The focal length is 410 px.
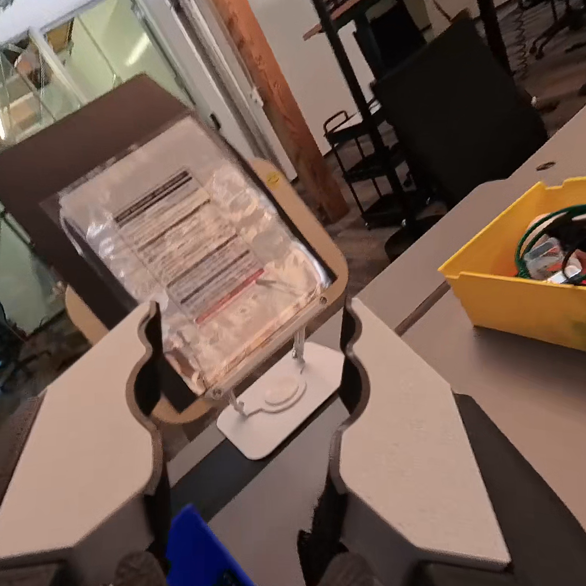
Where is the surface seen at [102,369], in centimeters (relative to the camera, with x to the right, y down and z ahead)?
(-4.6, 1.9, 9.4)

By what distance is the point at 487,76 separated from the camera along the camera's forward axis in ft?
4.091

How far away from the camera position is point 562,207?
62.8 cm

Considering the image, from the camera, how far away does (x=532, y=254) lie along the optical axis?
557 millimetres

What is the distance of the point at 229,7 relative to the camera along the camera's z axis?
2862 millimetres

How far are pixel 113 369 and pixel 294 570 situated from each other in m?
0.416

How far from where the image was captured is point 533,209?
633mm

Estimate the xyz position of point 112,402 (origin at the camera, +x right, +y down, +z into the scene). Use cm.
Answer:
(-3.9, 2.4, 8.4)

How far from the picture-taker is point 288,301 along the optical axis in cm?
56.6

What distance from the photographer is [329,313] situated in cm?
233.8

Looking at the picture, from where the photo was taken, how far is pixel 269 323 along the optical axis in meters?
0.550

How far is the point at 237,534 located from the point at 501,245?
520 millimetres

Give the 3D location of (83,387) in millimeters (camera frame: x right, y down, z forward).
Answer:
(-48, 22, 88)

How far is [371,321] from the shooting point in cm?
11.9
